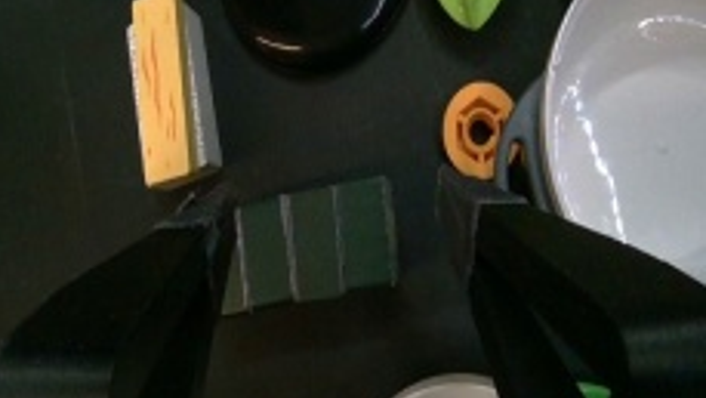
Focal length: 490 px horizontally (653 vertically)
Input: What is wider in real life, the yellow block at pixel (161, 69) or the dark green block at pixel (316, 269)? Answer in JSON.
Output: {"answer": "yellow block"}
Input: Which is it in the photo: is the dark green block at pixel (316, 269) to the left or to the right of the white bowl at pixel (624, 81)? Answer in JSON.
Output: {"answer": "left"}
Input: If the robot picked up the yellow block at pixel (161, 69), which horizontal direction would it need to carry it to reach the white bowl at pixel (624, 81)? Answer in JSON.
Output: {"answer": "right"}
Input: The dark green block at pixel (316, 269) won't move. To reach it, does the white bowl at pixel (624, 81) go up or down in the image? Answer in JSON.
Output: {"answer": "down"}
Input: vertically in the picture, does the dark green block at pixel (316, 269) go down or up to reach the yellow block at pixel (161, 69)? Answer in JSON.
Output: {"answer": "up"}
